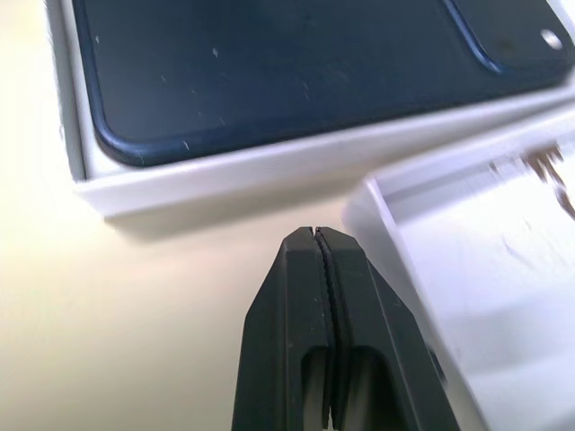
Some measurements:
The camera is separated from the lid at (x=485, y=296) by 118 millimetres.
The camera is separated from the surface at (x=388, y=292) by 69 millimetres.
The camera is separated from the surface at (x=510, y=350) by 112 millimetres.
The camera is separated from the white box at (x=224, y=170) by 108 millimetres.
